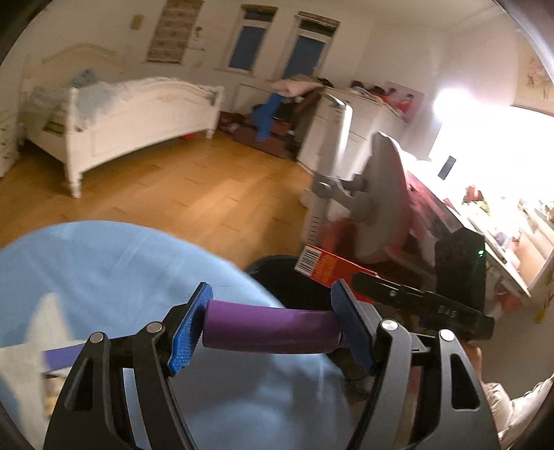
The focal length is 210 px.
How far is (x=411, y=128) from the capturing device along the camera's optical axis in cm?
182.7

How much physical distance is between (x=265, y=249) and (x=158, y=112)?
1455 mm

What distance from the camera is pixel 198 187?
1.51 m

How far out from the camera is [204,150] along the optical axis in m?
2.13

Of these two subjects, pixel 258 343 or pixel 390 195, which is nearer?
pixel 258 343

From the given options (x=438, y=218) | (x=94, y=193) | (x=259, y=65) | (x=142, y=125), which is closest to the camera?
(x=438, y=218)

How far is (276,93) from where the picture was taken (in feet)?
7.39

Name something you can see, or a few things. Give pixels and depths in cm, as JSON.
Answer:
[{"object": "purple tube", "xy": [270, 331], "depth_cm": 9.3}, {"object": "blue-covered bench", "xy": [104, 263], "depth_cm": 20.7}]

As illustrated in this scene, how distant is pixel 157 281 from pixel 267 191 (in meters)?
1.63

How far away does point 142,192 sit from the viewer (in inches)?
49.44

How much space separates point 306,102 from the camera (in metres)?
2.25

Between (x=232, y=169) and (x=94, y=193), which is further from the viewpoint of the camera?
(x=232, y=169)

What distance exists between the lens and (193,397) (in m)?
0.14

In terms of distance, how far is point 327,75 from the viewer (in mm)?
2496

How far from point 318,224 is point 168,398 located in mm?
790

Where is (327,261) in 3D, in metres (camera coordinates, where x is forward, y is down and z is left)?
(0.209, 0.031, -0.056)

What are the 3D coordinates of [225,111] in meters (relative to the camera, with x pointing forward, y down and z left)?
(3.119, -2.016, 0.785)

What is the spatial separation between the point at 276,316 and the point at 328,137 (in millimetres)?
668
